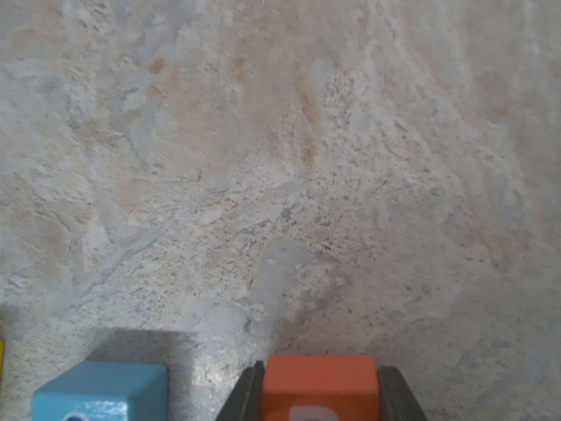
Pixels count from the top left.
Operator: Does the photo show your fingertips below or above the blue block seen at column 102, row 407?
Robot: Above
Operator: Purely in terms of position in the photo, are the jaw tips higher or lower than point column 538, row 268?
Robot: Lower
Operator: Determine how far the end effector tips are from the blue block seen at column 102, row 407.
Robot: Approximately 6.0 cm
